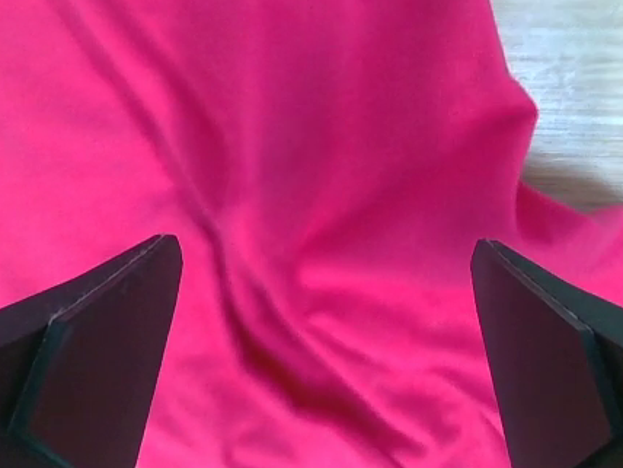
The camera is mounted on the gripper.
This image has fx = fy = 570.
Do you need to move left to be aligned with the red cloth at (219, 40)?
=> yes
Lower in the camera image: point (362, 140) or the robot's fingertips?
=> The robot's fingertips.
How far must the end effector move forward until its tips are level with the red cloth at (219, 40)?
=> About 67 millimeters.
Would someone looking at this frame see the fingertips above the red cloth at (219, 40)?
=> No.
